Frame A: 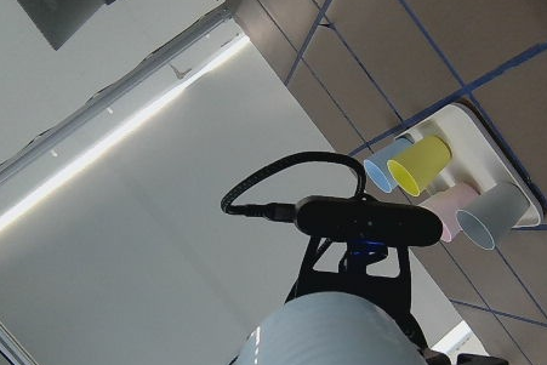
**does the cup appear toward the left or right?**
Right

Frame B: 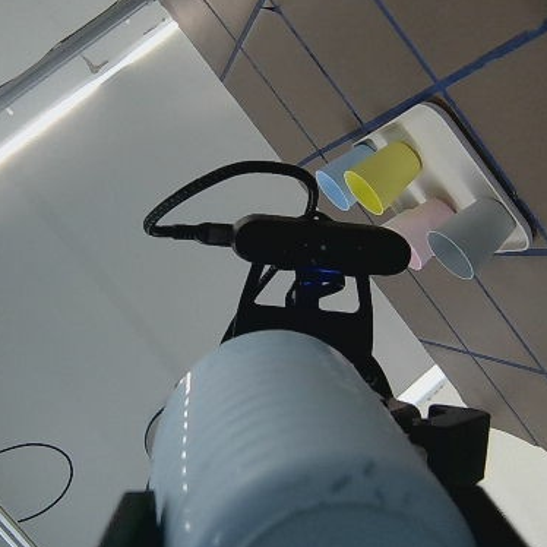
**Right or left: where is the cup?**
Right

